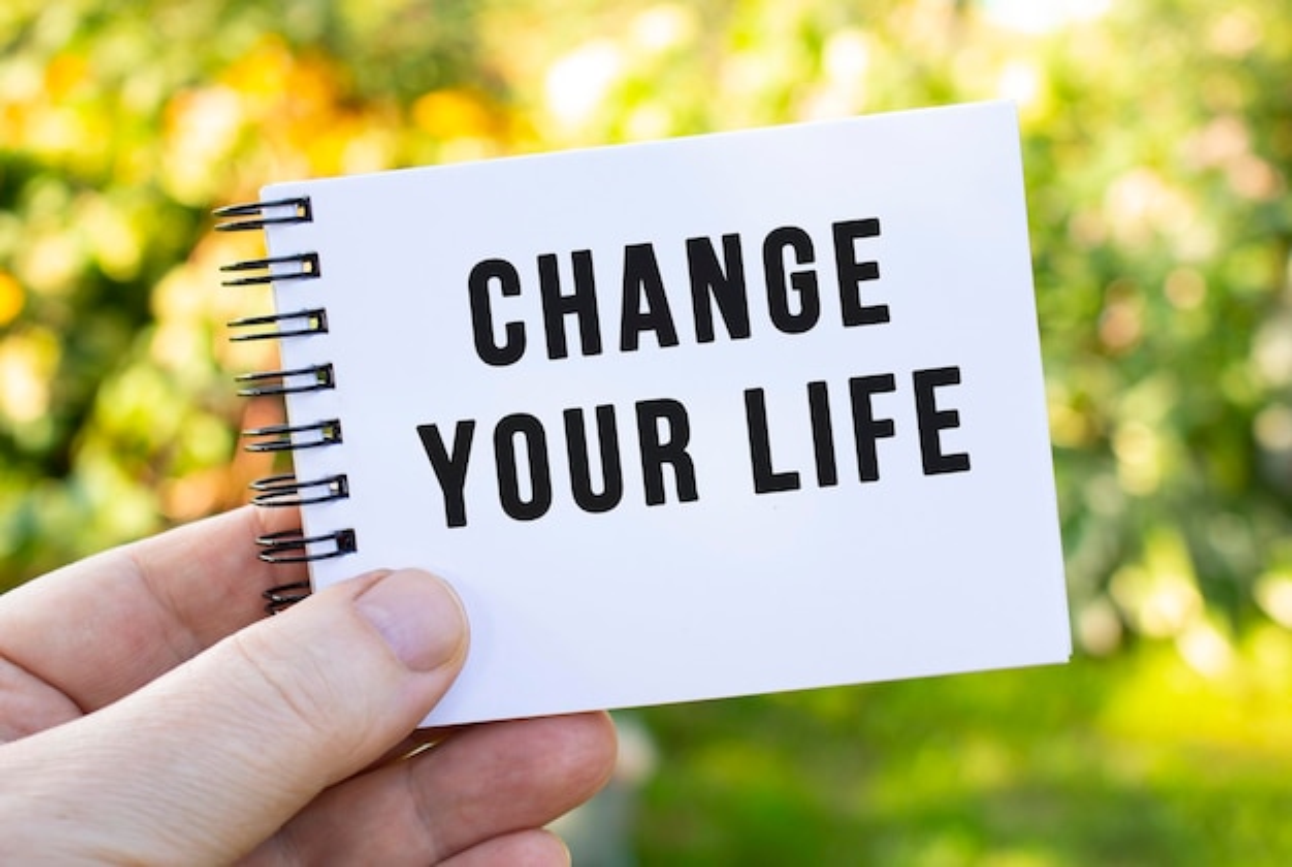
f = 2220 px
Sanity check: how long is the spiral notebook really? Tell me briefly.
Around 10.7 centimeters long.

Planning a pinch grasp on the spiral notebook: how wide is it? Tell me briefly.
I'd say 7.5 centimeters.

